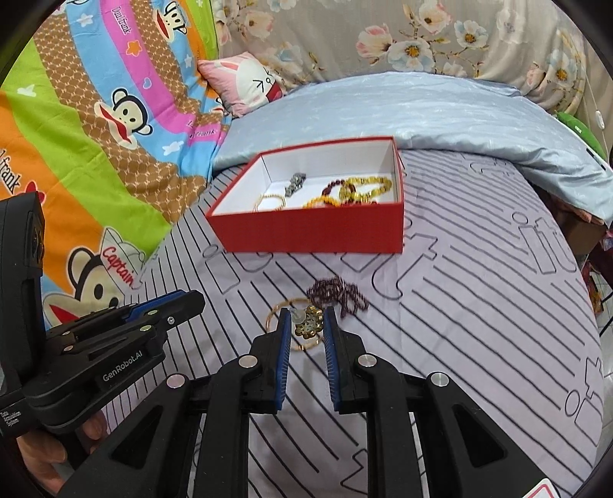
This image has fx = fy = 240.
Operator: Is point (272, 421) located more distant from the camera compared to point (388, 123)?
(A) No
(B) Yes
Robot: (A) No
Operator: Tell me the distance from the viewpoint to point (437, 198).
(A) 0.152 m
(B) 0.282 m
Robot: (B) 0.282 m
Operator: Looking at this photo, is point (401, 125) or point (251, 337) farther from where the picture was taken?
(A) point (401, 125)
(B) point (251, 337)
Robot: (A) point (401, 125)
Operator: What's the length of the vector from point (251, 337) to point (272, 421)?
(A) 0.086 m
(B) 0.021 m
(C) 0.175 m
(D) 0.043 m
Robot: (A) 0.086 m
Operator: Check whether the distance from the camera to point (222, 383) exceeds 0.038 m.
(A) Yes
(B) No
Robot: (A) Yes
